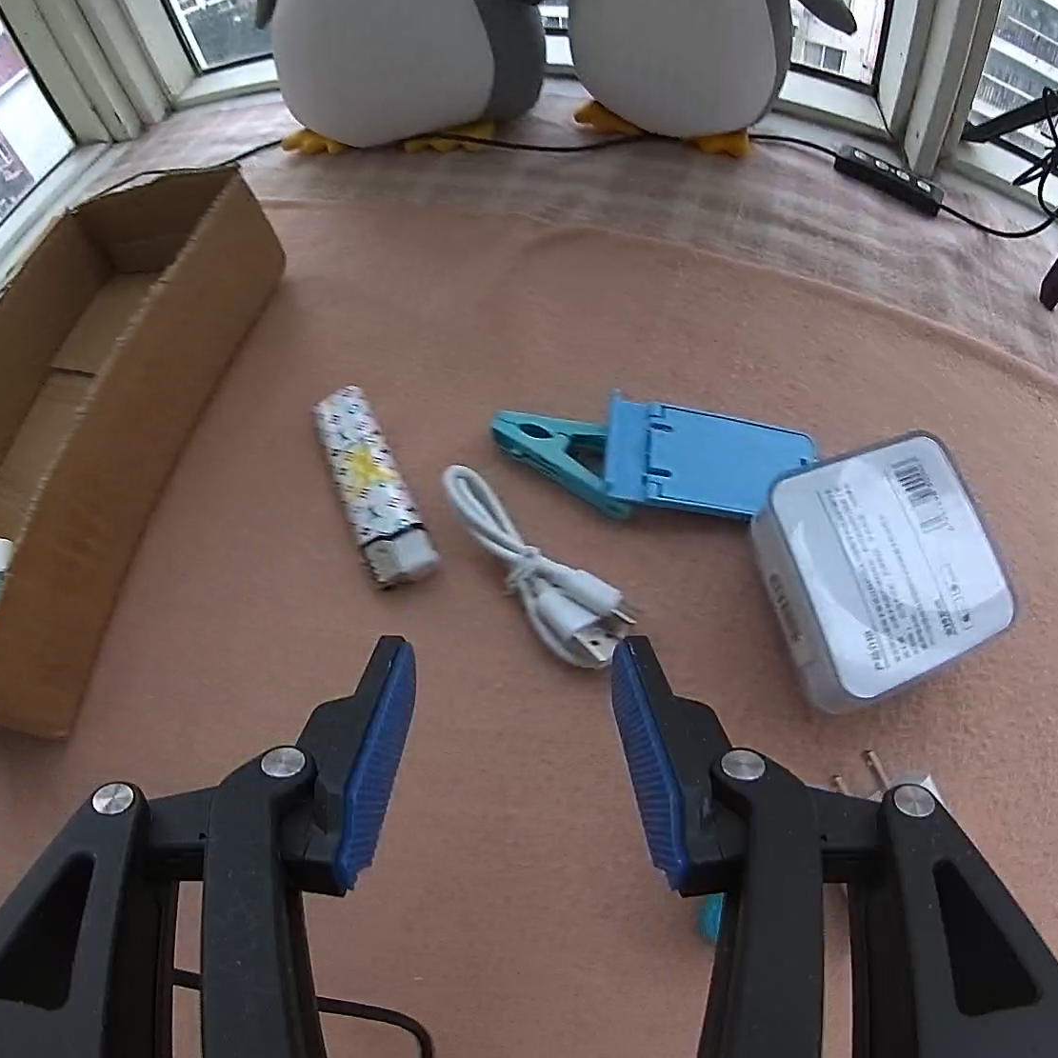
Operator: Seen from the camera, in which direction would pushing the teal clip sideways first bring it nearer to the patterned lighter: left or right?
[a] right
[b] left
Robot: b
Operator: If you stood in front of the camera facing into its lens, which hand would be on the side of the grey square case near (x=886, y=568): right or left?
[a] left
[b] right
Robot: a
